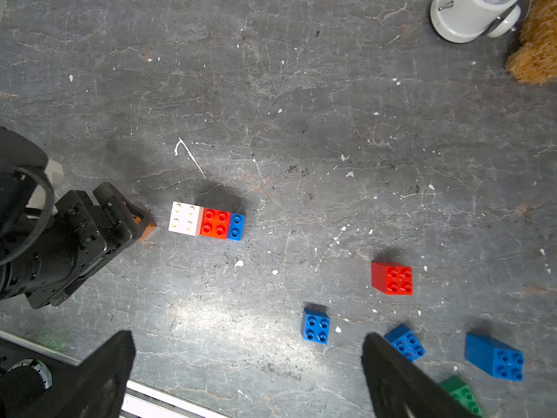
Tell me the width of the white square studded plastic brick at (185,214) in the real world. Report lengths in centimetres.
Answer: 3.5 centimetres
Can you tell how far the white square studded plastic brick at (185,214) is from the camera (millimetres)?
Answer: 265 millimetres
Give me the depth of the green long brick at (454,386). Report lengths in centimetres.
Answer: 30.0 centimetres
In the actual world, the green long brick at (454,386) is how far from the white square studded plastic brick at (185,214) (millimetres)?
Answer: 396 millimetres
